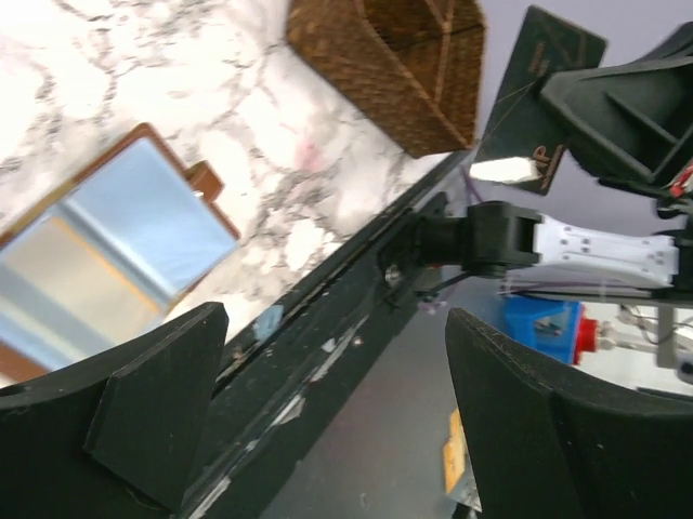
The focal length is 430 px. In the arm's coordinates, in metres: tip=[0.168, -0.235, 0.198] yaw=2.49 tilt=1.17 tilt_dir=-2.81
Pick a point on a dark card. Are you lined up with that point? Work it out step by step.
Dark card: pixel (552, 45)
Going straight down, the gripper lands at: (112, 296)
Offset right in the image: about 0.117 m
Offset up in the image: about 0.130 m
Image right, in the arm's axes = (cos(yaw), sin(yaw)) = (cos(2.49), sin(2.49)) = (-0.795, 0.606)
Image up, in the arm's axes = (-sin(yaw), cos(yaw)) = (-0.606, -0.795)
Move = offset right * image right + offset up * image up = 0.117 * (-0.795, 0.606) + 0.130 * (-0.606, -0.795) = (-0.172, -0.032) m
Goal = tip + move = (0.168, -0.235) + (-0.172, -0.032) = (-0.004, -0.267) m
Length of the move = sqrt((-0.172)^2 + (-0.032)^2) = 0.175 m
Lined up (within 0.02 m)? 0.175 >= 0.02, so no
